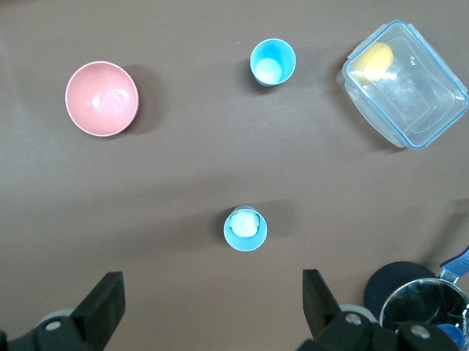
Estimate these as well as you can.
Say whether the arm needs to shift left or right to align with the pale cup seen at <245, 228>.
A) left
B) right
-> B)
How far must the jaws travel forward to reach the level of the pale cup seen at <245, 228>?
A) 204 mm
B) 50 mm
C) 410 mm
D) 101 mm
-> C)
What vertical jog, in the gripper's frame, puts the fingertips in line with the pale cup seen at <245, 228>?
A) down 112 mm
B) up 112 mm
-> A)
